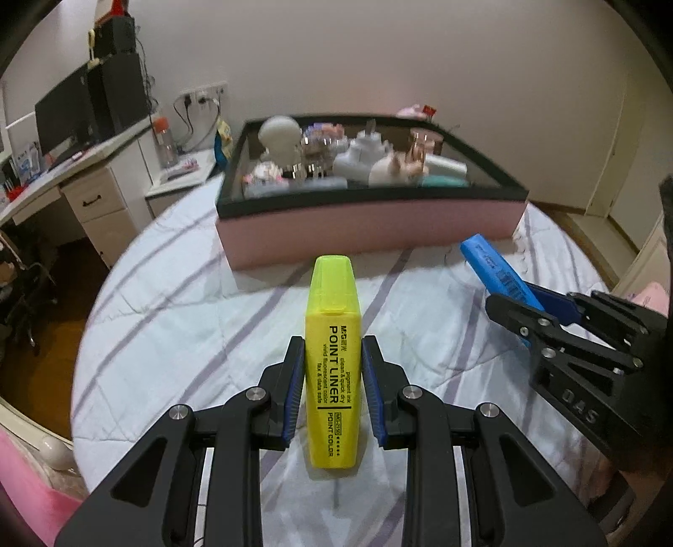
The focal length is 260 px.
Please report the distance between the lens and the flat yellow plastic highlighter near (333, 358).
10.7 cm
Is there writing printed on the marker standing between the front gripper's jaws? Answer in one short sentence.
Yes, there is writing printed on it.
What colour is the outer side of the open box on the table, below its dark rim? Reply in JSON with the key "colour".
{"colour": "pink"}
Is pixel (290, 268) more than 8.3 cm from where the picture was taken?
yep
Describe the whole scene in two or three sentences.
A black gripper holds an upright highlighter over a table covered with a striped, pale cloth, while a second gripper on the right holds a blue object. Behind them sits an open box filled with assorted small items. A desk with a monitor and drawers stands in the left background of the room.
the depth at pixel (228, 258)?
18.2 cm
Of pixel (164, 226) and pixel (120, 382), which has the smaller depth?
pixel (120, 382)
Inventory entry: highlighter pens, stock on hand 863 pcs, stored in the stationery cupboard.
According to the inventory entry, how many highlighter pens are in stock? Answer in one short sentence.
There are 863 pcs in stock.
